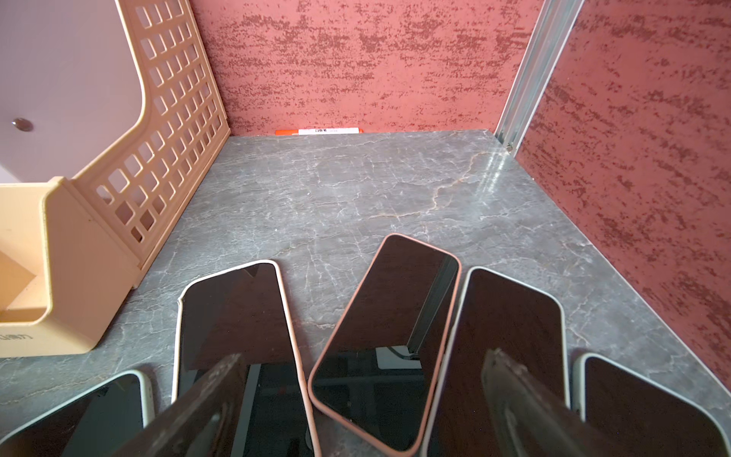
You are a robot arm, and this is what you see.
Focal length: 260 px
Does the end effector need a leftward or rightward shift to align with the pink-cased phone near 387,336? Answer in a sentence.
For alignment with the pink-cased phone near 387,336, the direction of travel is right.
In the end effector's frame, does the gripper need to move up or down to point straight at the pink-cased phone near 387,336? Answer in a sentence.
In the end effector's frame, the vertical direction toward the pink-cased phone near 387,336 is down.
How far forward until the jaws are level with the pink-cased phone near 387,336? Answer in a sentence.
The approach depth from the fingertips to the pink-cased phone near 387,336 is about 6.8 cm.
